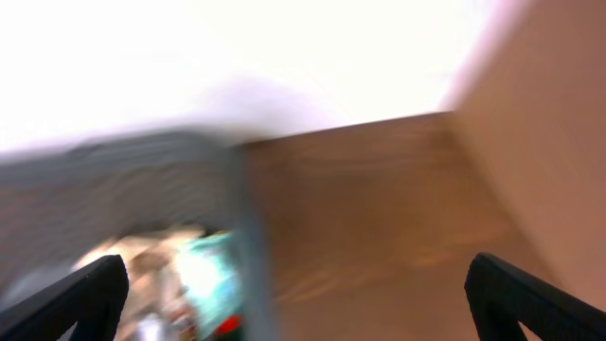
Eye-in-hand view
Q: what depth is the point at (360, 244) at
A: around 59.0 cm
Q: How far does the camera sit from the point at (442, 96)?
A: around 76.2 cm
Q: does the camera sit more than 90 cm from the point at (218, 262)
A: nope
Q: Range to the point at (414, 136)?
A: around 75.1 cm
